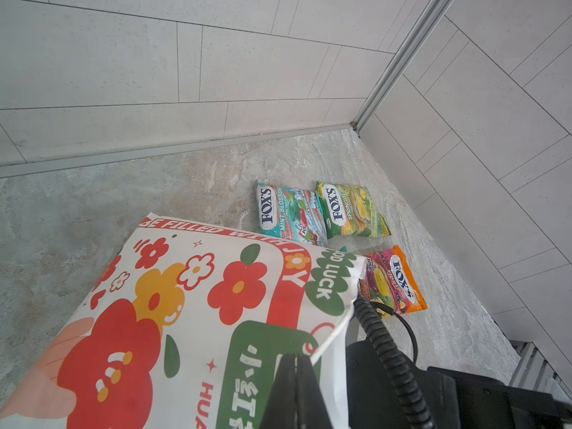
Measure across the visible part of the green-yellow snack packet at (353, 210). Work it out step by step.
Physical size ≈ 11.9 cm
Opposite edges: (352, 185), (354, 234)
Size in pixels = √((354 − 352)² + (234 − 185)²) = 49 px
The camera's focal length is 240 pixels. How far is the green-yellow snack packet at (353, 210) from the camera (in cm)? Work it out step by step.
Distance = focal length × physical size / size in pixels = 240 × 11.9 / 49 = 58.3 cm
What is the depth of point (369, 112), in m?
0.750
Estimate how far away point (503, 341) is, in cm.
57.5
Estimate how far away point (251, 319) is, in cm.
14.2
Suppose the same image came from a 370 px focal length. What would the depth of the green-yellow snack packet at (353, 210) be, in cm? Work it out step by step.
Distance = focal length × physical size / size in pixels = 370 × 11.9 / 49 = 89.9 cm
